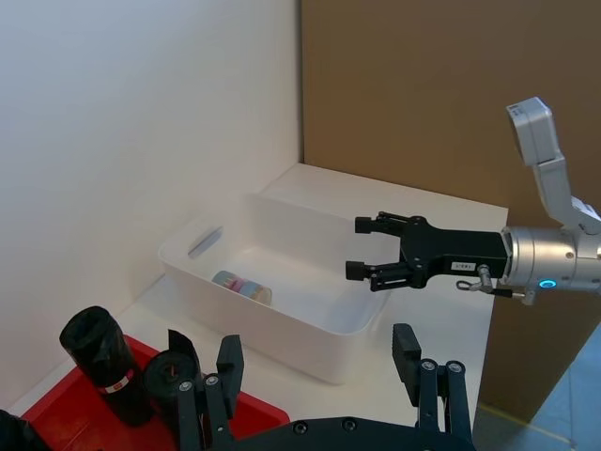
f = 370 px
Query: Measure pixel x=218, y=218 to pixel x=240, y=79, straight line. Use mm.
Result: 266 millimetres.
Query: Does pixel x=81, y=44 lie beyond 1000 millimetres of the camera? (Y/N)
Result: N.
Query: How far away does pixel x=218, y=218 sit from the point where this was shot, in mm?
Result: 591 millimetres.
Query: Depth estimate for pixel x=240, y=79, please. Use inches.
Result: 26.4 inches.
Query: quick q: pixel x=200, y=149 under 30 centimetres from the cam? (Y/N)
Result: N.
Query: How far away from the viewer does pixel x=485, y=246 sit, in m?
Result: 0.346 metres.
